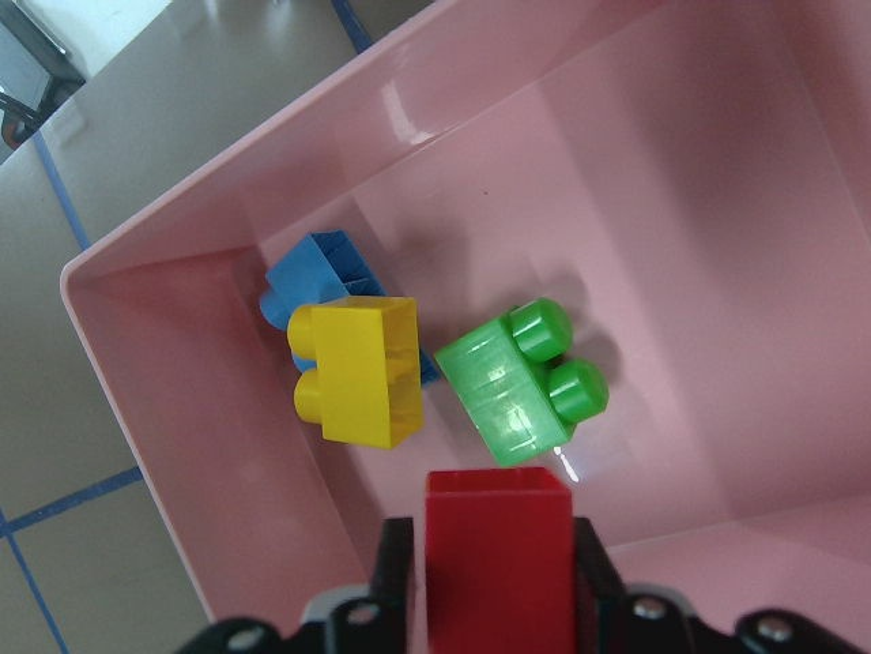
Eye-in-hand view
- How far off is the yellow block at (361,394) from whoever took this picture?
1) 28.4 cm
2) 18.2 cm
3) 11.6 cm
4) 44.4 cm
- 1
- Let me know the depth of the red block at (500,537).
1) 14.3 cm
2) 8.1 cm
- 1
- Find the distance between the blue block at (324,269) and the camera.
1) 31.6 cm
2) 49.0 cm
- 1
- The green block at (527,398): how wide?
1) 5.1 cm
2) 9.3 cm
- 1
